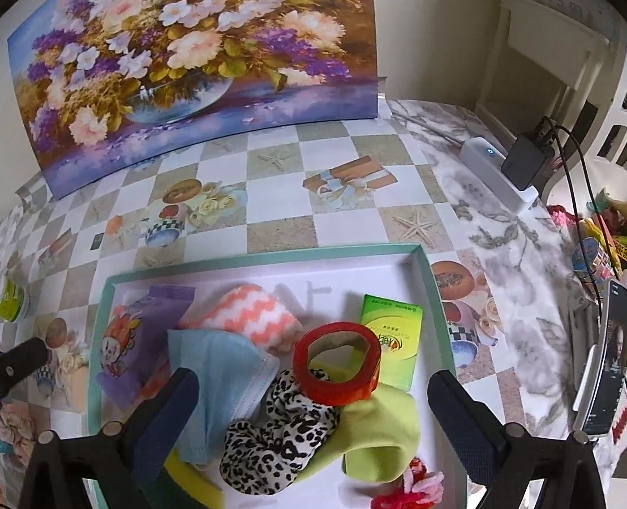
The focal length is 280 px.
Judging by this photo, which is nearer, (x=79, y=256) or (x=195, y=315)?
(x=195, y=315)

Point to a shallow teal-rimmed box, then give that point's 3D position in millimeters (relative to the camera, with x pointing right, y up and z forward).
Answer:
[433,283], at (92, -20, 196)

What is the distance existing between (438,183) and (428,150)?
67mm

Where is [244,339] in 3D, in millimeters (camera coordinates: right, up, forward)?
(-44, -53, 163)

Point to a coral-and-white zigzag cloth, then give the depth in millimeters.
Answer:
[256, 318], 186 millimeters

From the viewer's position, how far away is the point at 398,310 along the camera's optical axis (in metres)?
0.188

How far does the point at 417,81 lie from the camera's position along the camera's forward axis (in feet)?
1.312

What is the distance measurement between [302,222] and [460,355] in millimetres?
188

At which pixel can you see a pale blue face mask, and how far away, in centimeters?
(221, 377), 14.6 centimeters

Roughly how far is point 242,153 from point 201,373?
27.7 cm

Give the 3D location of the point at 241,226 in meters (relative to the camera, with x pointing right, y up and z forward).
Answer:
(-0.072, 0.029, 0.267)

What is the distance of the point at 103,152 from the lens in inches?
12.74

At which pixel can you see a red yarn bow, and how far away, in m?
(404, 495), 0.122 m

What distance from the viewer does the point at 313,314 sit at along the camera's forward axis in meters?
0.214

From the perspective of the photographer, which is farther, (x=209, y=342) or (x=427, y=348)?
(x=427, y=348)

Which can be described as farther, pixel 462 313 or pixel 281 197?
pixel 281 197

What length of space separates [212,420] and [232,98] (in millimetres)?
371

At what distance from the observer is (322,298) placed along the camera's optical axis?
8.70 inches

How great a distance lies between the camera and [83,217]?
305 millimetres

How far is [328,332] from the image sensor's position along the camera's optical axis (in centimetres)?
16.9

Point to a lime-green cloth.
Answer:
[377, 439]

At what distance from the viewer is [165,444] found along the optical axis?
6.5cm

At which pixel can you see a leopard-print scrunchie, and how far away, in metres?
(279, 439), 0.128 metres
